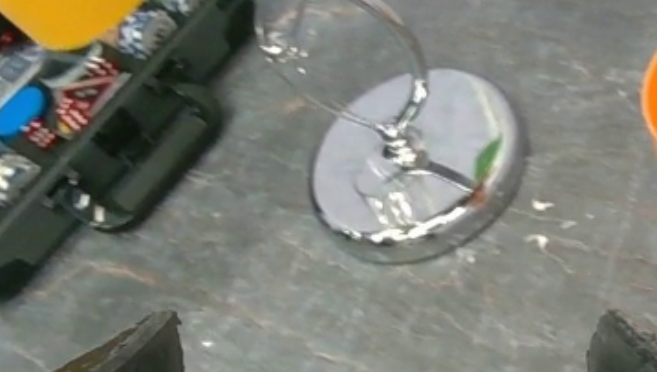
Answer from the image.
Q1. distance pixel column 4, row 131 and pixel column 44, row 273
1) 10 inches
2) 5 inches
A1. 2) 5 inches

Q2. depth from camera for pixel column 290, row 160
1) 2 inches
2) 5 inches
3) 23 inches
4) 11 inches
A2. 3) 23 inches

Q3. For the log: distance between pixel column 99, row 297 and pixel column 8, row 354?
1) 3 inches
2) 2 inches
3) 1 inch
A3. 1) 3 inches

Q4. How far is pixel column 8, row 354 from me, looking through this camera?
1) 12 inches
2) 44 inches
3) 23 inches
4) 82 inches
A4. 3) 23 inches

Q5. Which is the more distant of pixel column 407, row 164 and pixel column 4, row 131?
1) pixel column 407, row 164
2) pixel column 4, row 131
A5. 2) pixel column 4, row 131

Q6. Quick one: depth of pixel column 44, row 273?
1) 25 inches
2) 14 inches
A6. 1) 25 inches

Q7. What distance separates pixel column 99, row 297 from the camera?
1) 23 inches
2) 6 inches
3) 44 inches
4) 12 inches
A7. 1) 23 inches

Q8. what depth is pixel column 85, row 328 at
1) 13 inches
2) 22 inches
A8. 2) 22 inches

